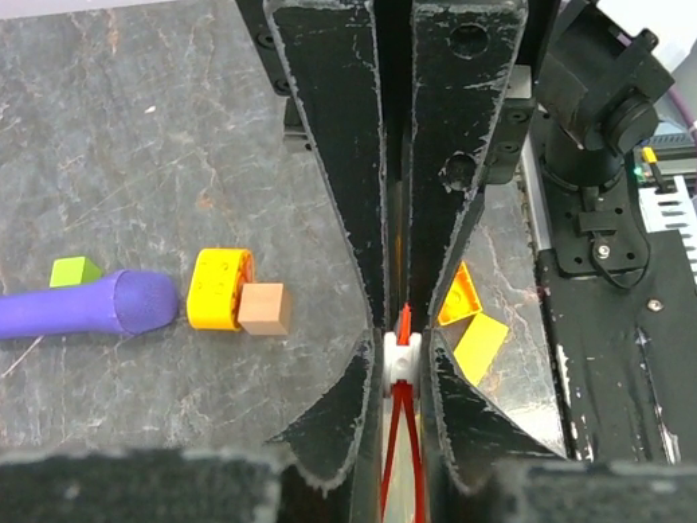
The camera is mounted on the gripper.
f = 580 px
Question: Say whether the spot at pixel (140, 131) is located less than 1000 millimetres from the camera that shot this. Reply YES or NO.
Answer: YES

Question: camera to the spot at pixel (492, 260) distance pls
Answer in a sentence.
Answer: The z-distance from the camera to the spot at pixel (492, 260) is 445 millimetres.

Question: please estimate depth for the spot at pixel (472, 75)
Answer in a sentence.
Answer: Relative to the camera, the spot at pixel (472, 75) sits at a depth of 117 millimetres.

